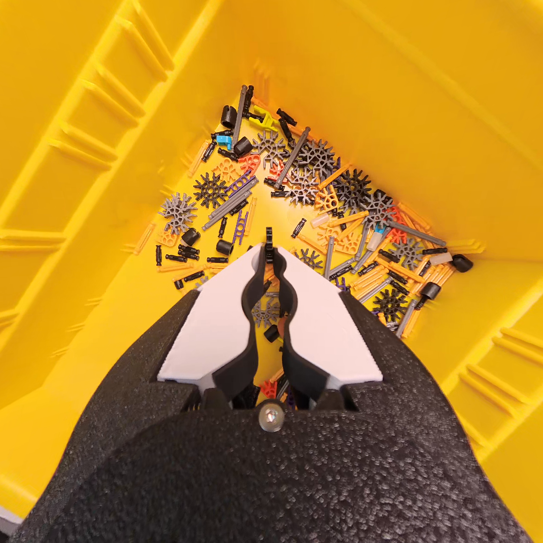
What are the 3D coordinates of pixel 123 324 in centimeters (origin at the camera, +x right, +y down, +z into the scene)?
(-10.7, 3.8, 16.5)

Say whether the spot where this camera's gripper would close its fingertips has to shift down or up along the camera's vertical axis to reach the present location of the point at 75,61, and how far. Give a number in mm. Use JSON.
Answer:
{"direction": "up", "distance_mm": 53}

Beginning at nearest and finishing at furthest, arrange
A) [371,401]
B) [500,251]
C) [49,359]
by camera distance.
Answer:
[371,401], [500,251], [49,359]

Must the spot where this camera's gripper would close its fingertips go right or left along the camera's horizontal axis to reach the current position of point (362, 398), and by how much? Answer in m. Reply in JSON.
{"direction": "right", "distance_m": 0.024}

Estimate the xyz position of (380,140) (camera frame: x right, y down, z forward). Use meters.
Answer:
(0.054, -0.065, 0.114)

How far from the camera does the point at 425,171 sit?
111mm

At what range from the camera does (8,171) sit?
0.252ft

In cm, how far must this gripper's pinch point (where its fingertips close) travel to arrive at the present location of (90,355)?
15.5

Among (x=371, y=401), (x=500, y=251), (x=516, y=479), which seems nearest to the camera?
(x=371, y=401)

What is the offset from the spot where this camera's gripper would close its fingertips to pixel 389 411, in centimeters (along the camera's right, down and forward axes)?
(2.9, 4.9, -9.6)

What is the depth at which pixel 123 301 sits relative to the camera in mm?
163

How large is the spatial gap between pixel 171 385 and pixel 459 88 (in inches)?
4.99

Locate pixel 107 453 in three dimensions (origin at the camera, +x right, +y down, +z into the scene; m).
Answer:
(-0.036, 0.039, 0.049)

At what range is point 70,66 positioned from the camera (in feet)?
0.237

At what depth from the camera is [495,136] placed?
79 millimetres

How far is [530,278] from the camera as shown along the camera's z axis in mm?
112

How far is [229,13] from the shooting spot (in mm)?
103

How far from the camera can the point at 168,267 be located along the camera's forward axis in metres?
0.157

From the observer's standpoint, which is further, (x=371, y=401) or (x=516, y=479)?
(x=516, y=479)

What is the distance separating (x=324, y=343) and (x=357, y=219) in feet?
0.333

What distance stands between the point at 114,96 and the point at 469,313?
0.646 ft

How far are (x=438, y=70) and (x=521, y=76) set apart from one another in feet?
0.071

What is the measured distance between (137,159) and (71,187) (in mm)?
32

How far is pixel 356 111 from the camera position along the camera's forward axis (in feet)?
0.354

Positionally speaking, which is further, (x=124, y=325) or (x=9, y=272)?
(x=124, y=325)

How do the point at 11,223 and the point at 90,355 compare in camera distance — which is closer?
the point at 11,223

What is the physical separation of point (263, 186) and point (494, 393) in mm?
158
